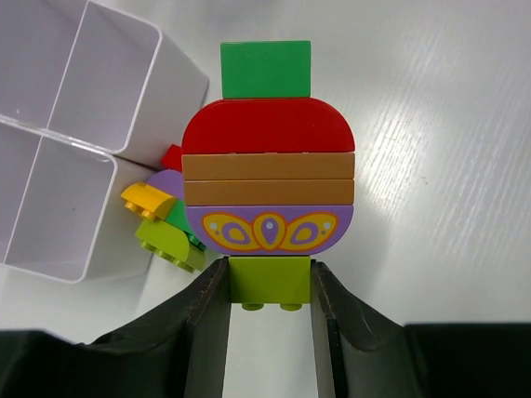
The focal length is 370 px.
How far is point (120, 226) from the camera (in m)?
0.27
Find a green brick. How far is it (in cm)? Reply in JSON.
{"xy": [258, 69], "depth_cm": 12.5}
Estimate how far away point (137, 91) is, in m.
0.31
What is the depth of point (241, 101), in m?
0.13
